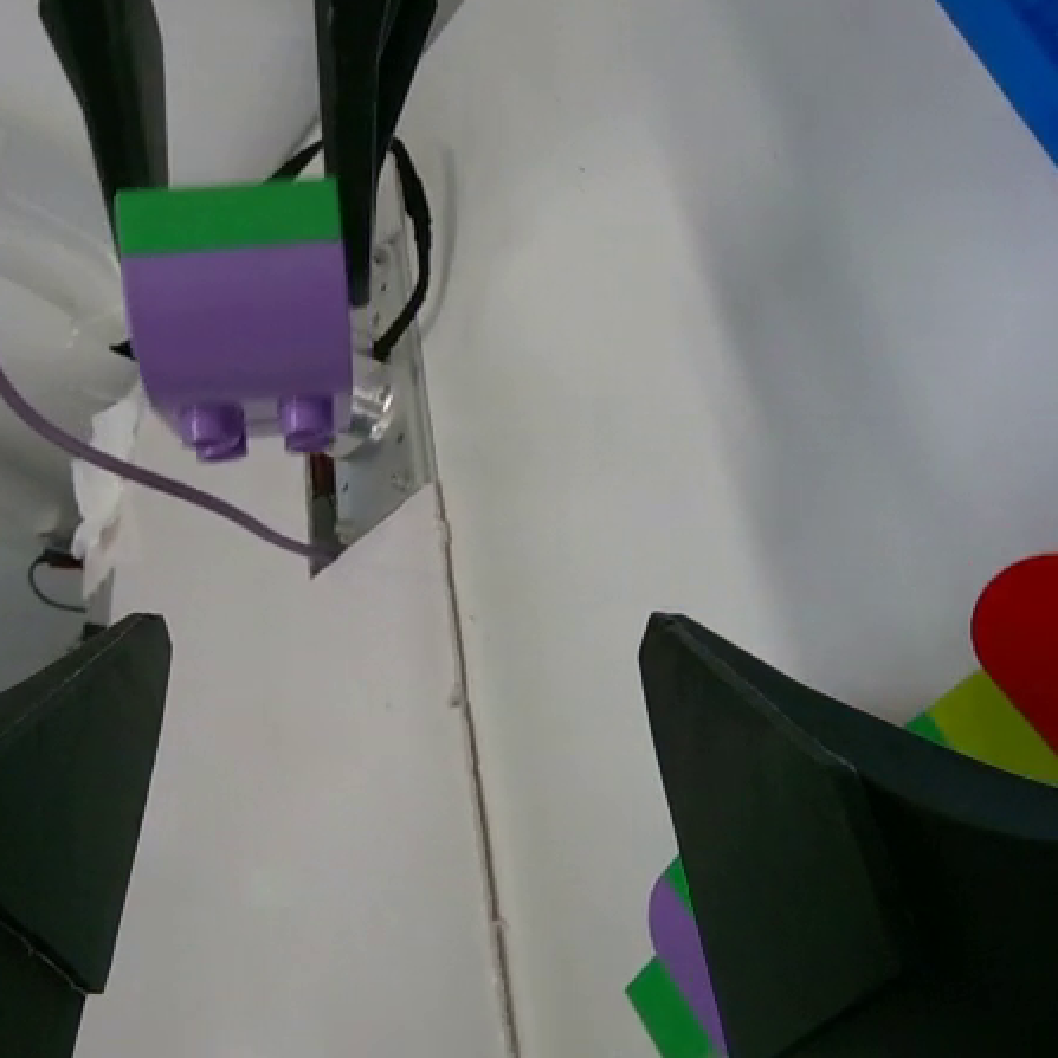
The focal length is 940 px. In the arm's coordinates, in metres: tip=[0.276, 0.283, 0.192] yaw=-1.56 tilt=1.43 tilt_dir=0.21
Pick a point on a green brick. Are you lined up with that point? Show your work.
Green brick: pixel (197, 218)
Going straight down, the gripper lands at: (986, 773)
Offset right in the image ≈ 0.018 m, ignoring height (the point only appears left of the landing spot because of the viewpoint)
Offset up in the image ≈ 0.047 m
Image right, in the arm's axes = (cos(yaw), sin(yaw)) = (cos(-1.56), sin(-1.56)) = (0.011, -1.000)
Image up, in the arm's axes = (-sin(yaw), cos(yaw)) = (1.000, 0.011)
Move = offset right × image right + offset up × image up = 0.018 × (0.011, -1.000) + 0.047 × (1.000, 0.011) = (0.047, -0.017) m
New position = tip + move = (0.276, 0.283) + (0.047, -0.017) = (0.323, 0.266) m
Length of the move = √(0.047² + (-0.017)²) = 0.050 m
Lined up (within 0.02 m)? 0.050 ≥ 0.02, so no
